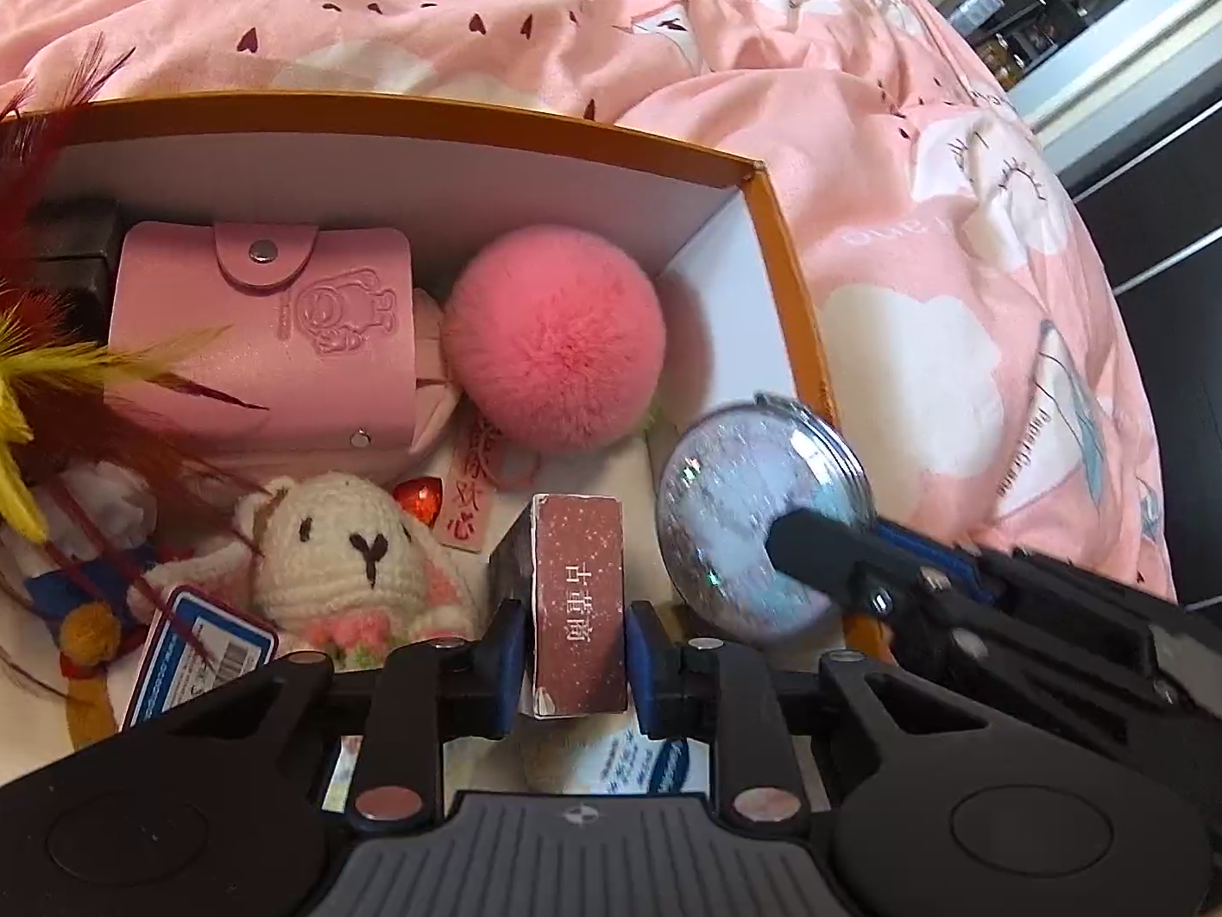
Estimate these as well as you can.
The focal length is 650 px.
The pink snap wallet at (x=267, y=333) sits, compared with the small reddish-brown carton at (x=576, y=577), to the left in the photo.
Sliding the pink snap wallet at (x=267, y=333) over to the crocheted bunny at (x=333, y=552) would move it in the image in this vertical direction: down.
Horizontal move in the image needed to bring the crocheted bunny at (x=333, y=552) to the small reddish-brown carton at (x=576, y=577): right.
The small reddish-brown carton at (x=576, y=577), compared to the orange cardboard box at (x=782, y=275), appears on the left side in the image.
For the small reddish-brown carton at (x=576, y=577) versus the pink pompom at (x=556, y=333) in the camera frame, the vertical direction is down.
